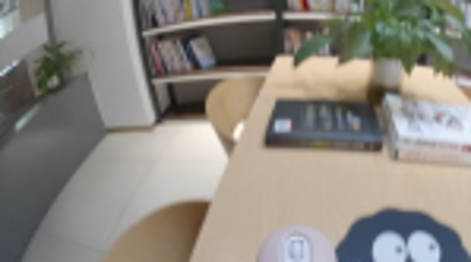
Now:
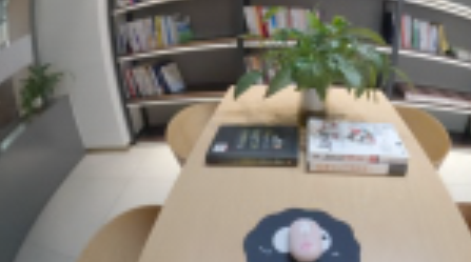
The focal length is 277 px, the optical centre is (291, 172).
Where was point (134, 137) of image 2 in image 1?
[160, 115]
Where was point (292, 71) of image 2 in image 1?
[372, 35]
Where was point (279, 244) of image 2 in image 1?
[382, 258]
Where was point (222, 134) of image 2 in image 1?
[281, 109]
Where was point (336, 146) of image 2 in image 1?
[426, 130]
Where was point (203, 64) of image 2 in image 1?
[236, 38]
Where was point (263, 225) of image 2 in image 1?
[357, 232]
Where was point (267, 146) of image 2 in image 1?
[342, 126]
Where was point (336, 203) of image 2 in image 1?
[436, 201]
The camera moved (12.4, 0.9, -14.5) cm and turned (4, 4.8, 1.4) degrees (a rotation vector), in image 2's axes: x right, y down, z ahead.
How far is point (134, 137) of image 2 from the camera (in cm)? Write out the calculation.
Match in image 1: (160, 115)
Lens distortion: too large to triangulate
Depth by eye ≈ 232.5 cm
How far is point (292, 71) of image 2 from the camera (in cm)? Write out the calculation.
Match in image 1: (372, 35)
Lens distortion: too large to triangulate
Depth by eye ≈ 72.4 cm
